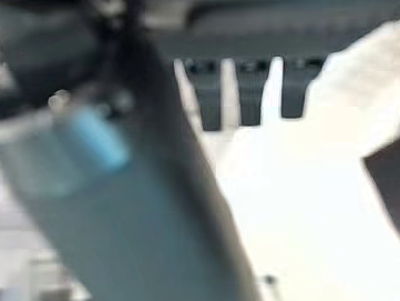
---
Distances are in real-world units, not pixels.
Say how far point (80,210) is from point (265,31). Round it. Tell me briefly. Around 0.05 m, point to point.
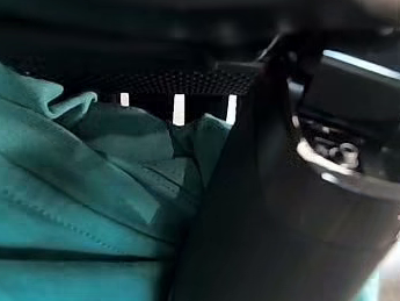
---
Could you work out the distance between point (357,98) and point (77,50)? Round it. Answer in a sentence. The distance is about 0.06 m.
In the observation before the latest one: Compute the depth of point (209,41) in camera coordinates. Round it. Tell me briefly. Around 0.08 m.
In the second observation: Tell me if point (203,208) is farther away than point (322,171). Yes
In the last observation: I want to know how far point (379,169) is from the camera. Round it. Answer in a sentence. The camera is 0.07 m from point (379,169).
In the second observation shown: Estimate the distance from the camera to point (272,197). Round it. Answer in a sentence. It's 0.07 m away.
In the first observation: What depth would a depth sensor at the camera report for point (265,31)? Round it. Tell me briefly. Depth: 0.07 m.
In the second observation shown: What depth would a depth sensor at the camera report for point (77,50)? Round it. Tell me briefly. Roughly 0.08 m.
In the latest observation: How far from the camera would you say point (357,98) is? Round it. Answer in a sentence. It's roughly 0.08 m from the lens.
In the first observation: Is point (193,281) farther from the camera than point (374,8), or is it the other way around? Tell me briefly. Point (193,281).
